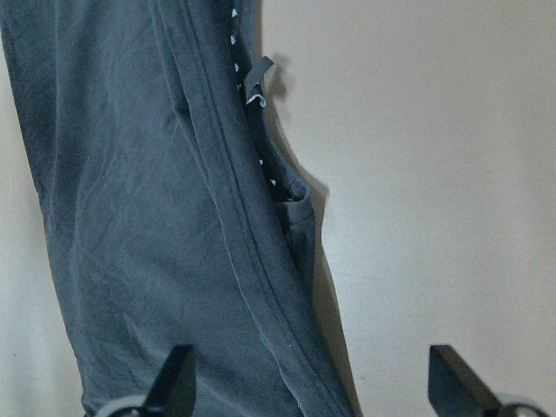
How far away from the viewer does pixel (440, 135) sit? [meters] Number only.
0.237
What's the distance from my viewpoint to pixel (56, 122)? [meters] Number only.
0.465
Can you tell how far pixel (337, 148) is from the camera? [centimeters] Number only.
27.3
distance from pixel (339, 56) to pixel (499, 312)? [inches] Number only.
7.4
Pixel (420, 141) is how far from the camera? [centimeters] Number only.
24.3
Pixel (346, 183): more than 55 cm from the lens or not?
nope
